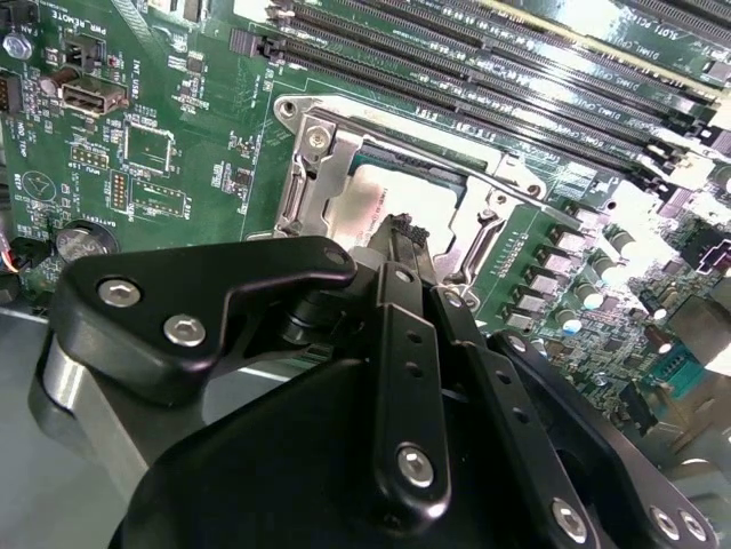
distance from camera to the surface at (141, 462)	6 centimeters.
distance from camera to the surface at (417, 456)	7 centimeters.
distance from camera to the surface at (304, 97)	15 centimeters.
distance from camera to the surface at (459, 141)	16 centimeters.
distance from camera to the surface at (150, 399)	7 centimeters.
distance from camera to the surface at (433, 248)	18 centimeters.
